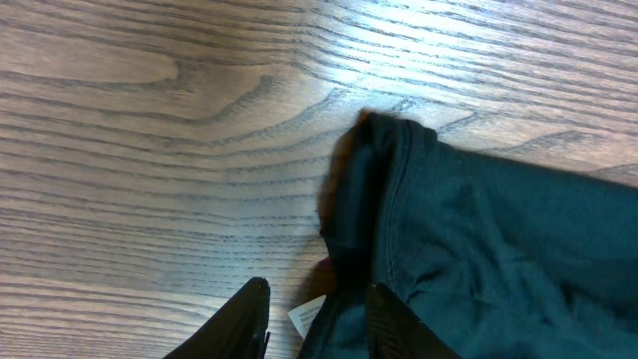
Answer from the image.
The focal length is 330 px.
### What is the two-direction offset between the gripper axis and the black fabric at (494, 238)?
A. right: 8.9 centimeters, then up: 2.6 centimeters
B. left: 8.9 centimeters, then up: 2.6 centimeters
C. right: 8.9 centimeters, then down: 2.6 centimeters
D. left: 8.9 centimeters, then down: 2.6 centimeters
C. right: 8.9 centimeters, then down: 2.6 centimeters

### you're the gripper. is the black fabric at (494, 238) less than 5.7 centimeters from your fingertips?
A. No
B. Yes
A. No

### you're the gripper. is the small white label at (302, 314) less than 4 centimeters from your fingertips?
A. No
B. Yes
A. No

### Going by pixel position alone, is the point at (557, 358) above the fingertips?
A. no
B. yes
A. no

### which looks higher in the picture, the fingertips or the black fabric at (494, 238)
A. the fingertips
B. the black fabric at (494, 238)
B. the black fabric at (494, 238)

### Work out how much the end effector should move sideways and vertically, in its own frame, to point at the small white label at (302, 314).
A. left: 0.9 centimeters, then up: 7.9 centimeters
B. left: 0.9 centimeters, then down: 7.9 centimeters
B. left: 0.9 centimeters, then down: 7.9 centimeters

